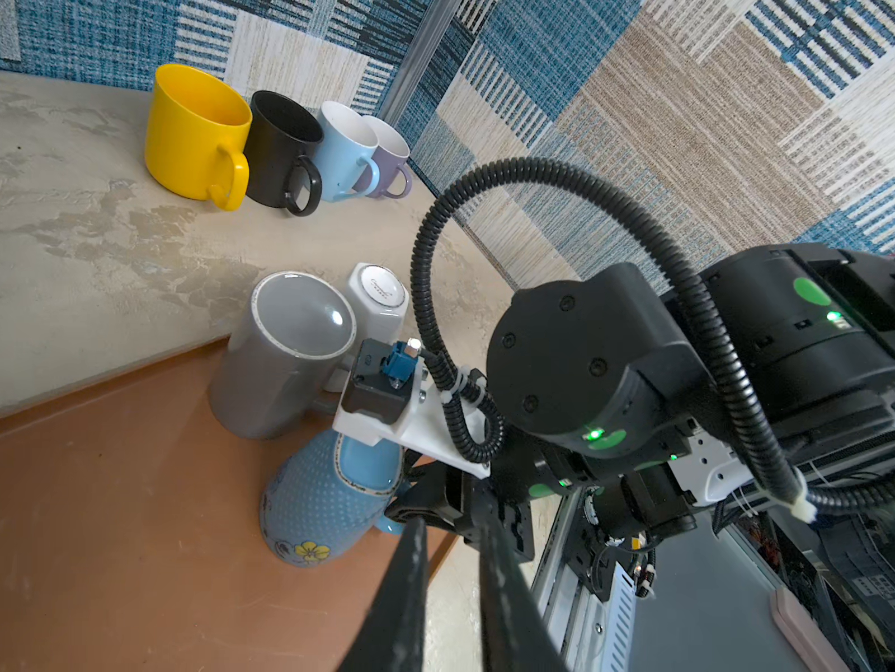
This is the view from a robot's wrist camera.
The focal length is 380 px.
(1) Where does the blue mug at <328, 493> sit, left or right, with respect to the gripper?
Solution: Hmm, left.
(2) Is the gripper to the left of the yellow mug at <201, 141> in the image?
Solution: no
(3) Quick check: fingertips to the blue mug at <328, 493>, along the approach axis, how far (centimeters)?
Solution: Roughly 10.7 centimeters.
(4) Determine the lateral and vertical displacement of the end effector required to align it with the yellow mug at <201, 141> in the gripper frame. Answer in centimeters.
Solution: Move the gripper 24.0 centimeters left and 7.3 centimeters up.
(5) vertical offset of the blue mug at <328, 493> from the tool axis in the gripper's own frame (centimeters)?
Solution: The gripper's vertical error to the blue mug at <328, 493>, expressed in its own frame, is 10.7 centimeters down.
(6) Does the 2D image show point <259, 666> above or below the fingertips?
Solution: Point <259, 666> appears below the fingertips in the 2D image.
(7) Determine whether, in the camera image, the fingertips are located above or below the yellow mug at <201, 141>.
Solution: In the camera image, the fingertips are below the yellow mug at <201, 141>.
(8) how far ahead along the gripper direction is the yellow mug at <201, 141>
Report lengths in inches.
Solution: That'd be 13.3 inches.
